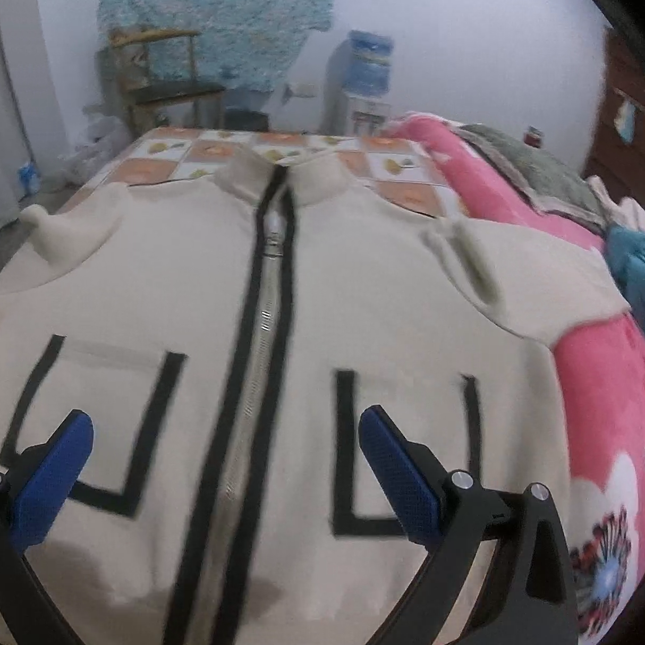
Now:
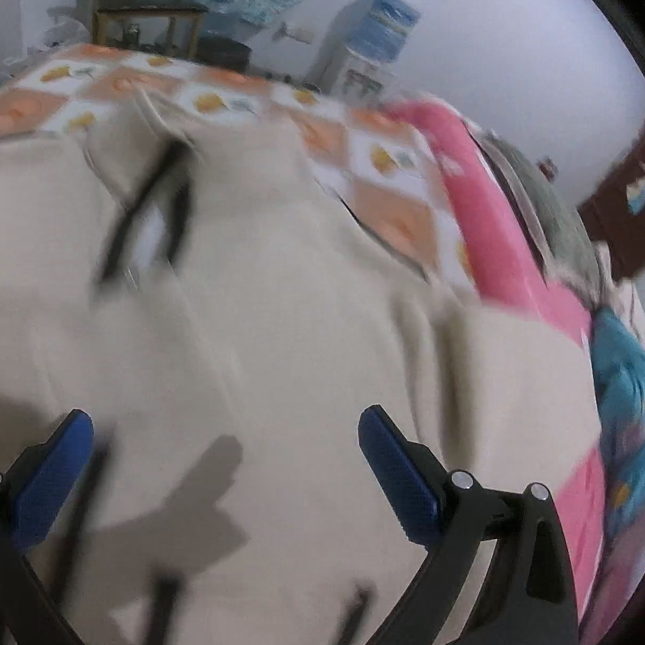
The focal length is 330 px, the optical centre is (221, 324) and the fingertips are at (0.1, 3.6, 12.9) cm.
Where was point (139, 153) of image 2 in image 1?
[260, 178]
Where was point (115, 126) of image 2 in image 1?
[237, 168]
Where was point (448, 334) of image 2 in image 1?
[460, 242]
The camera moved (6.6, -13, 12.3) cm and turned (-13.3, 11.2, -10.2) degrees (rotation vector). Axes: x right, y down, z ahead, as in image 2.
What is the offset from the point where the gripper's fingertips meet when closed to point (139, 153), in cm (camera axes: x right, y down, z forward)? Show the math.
Same point in image 1: (260, 178)
Lens distortion: too large to triangulate
Depth: about 18.2 cm
Right of the camera: about -5.1 cm
Down from the camera: about -10.7 cm
Offset = (right, down, depth) - fingertips = (-5.1, -10.7, 18.2) - (0.1, 3.6, 12.9) = (-5.2, -14.3, 5.3) cm
If I closed now, would that point be between the fingertips? no
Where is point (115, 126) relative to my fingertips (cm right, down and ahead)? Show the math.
Same point in image 1: (237, 168)
Lens distortion: too large to triangulate
Depth: about 18.9 cm
Right of the camera: about -7.3 cm
Down from the camera: about -13.6 cm
Offset = (right, down, depth) - fingertips = (-7.3, -13.6, 18.9) - (0.1, 3.6, 12.9) = (-7.4, -17.2, 6.0) cm
If I closed now, would that point be between the fingertips? no
